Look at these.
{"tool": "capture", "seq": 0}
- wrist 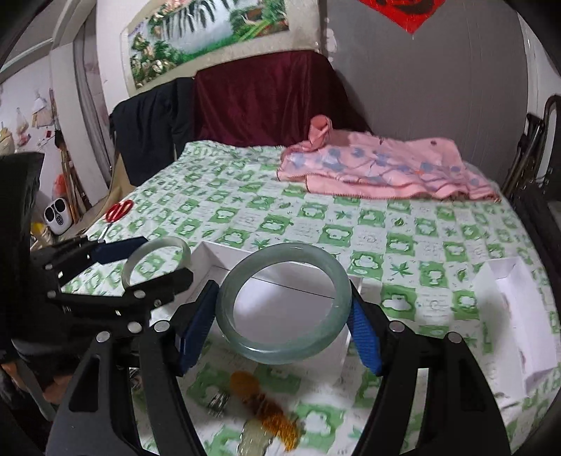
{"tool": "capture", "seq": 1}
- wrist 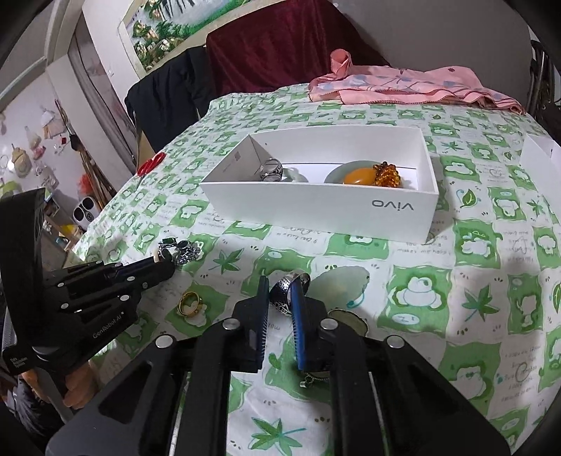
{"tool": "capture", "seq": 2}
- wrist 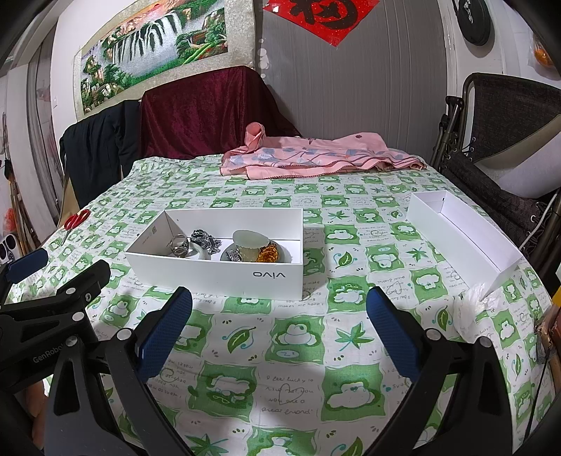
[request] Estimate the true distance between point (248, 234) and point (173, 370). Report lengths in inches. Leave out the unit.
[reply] 6
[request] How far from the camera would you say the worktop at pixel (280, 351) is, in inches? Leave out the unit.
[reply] 6
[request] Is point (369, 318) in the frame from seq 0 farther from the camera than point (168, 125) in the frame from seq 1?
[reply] no
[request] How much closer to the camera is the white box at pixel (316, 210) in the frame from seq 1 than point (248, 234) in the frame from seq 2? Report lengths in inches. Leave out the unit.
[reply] 3
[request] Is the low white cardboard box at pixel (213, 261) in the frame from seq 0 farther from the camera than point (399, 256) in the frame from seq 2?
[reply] yes
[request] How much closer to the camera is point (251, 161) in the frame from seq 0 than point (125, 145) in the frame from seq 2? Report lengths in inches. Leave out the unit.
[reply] 8
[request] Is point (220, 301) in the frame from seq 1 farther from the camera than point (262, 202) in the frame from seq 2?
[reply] no
